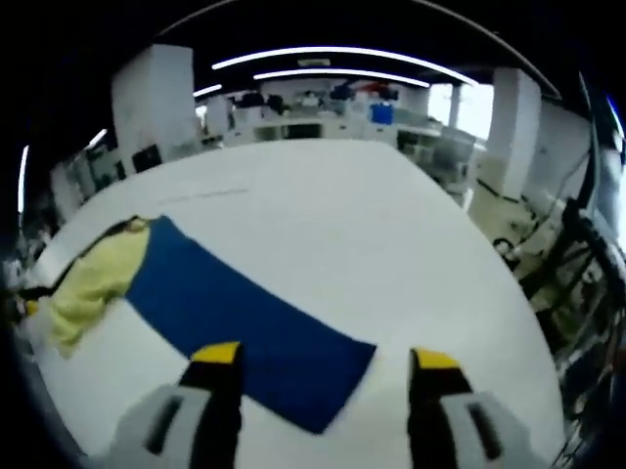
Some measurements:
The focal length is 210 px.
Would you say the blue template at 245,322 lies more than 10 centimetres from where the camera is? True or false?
True
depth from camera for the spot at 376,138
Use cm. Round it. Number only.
198
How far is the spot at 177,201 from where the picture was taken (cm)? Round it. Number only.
41
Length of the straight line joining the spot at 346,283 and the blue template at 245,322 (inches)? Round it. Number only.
4
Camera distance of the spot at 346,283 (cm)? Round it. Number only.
22
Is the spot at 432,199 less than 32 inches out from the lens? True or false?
True
